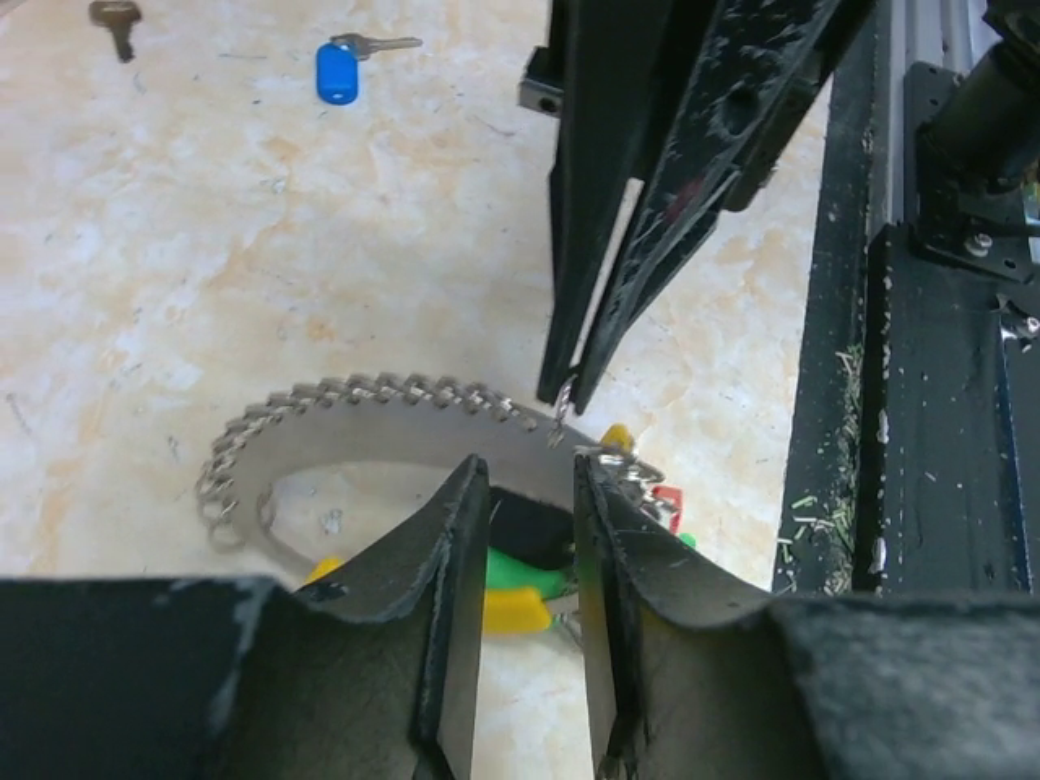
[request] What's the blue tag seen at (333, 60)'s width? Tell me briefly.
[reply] The blue tag seen at (333, 60): about 22 millimeters.
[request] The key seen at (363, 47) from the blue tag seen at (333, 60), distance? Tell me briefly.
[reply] Roughly 28 millimeters.
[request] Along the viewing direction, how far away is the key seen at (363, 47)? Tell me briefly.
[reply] Close to 364 millimeters.
